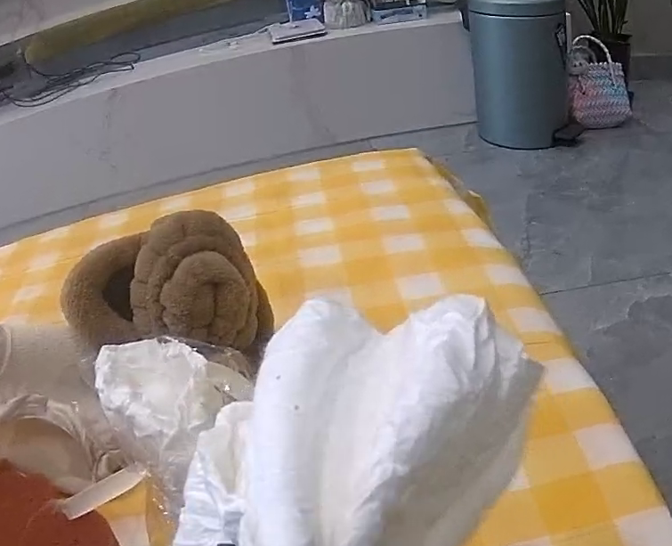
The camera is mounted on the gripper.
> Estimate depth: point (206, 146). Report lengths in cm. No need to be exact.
172cm
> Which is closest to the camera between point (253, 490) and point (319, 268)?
Point (253, 490)
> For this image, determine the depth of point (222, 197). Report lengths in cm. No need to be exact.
61cm
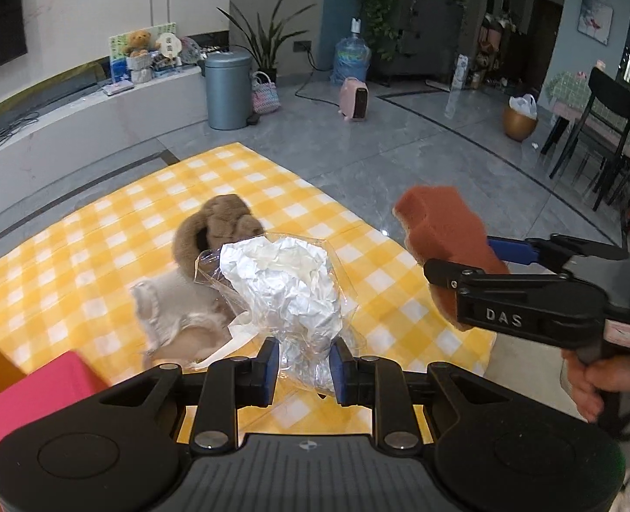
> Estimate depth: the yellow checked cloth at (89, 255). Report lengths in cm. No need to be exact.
37cm
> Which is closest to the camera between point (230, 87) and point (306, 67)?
Point (230, 87)
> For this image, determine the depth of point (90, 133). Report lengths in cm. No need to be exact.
119cm
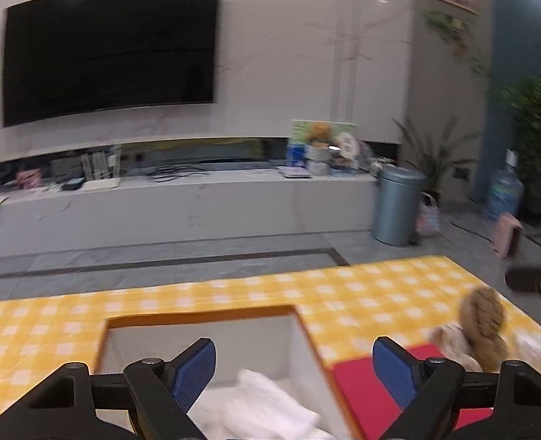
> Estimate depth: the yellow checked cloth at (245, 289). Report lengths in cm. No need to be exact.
61cm
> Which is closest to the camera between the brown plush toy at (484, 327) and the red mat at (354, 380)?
The red mat
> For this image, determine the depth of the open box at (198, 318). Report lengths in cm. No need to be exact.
36cm
